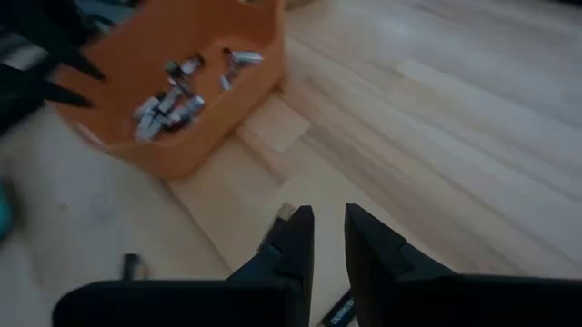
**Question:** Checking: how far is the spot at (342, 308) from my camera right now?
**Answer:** 0.186 m

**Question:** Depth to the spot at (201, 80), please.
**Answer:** 0.335 m

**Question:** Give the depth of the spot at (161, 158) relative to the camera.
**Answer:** 0.238 m

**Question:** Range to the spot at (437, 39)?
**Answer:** 0.294 m

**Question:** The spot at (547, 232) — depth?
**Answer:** 0.192 m

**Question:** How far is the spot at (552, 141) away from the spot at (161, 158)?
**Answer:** 0.301 m

